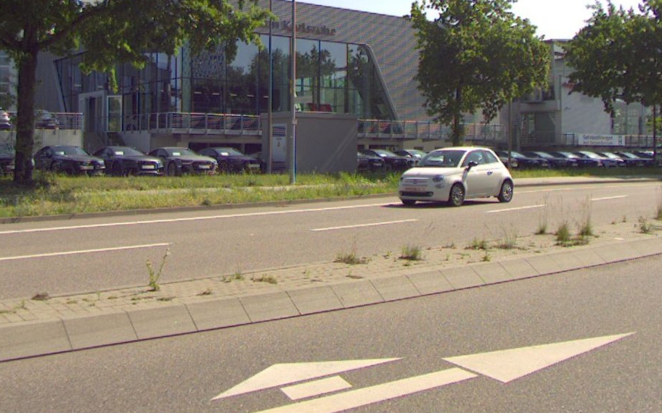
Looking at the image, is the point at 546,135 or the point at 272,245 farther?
the point at 546,135

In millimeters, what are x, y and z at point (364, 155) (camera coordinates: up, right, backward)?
(2351, 1468, -34637)

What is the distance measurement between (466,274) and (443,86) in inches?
1084

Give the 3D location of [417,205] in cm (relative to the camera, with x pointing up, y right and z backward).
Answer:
(4, 193, -1727)

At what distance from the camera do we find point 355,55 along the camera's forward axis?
7874 cm

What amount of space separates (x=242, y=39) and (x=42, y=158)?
7232mm

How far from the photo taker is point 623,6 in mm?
46409

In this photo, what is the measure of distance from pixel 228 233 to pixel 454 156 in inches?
460

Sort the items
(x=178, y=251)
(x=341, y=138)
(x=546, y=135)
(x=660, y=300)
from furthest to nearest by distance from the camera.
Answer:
(x=546, y=135) > (x=341, y=138) > (x=178, y=251) > (x=660, y=300)

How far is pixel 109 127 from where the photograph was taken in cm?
4812

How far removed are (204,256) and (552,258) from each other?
13.2ft

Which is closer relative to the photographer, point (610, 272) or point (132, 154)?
point (610, 272)

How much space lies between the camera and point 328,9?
53264 millimetres

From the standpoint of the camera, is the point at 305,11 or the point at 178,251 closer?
the point at 178,251

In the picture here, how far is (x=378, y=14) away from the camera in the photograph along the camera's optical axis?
56.6m

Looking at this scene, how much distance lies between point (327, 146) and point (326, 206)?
1585cm

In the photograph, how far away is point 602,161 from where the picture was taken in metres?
43.0

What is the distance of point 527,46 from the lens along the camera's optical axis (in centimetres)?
3216

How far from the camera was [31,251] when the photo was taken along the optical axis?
866 cm

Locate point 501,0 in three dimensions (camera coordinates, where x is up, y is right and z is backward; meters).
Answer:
(9.30, 7.81, -34.63)

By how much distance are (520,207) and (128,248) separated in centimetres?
1024

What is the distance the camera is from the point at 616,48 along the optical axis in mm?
44303

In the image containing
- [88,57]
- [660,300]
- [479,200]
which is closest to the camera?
[660,300]
